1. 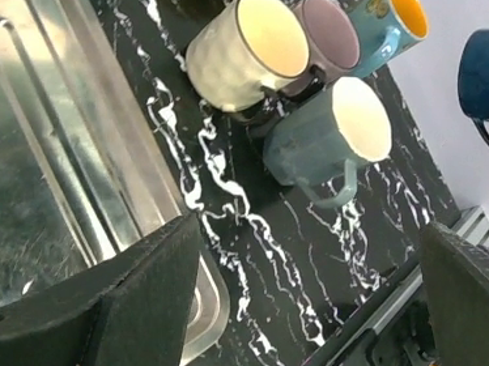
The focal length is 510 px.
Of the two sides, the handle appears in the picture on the right.
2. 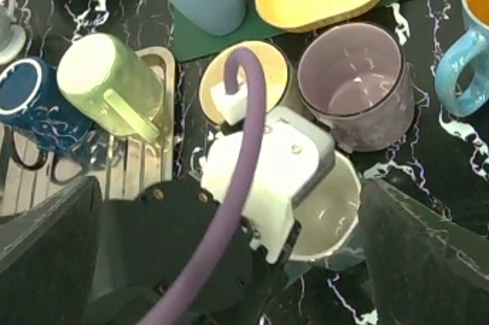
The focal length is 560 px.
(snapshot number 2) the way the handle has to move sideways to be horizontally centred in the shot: right.
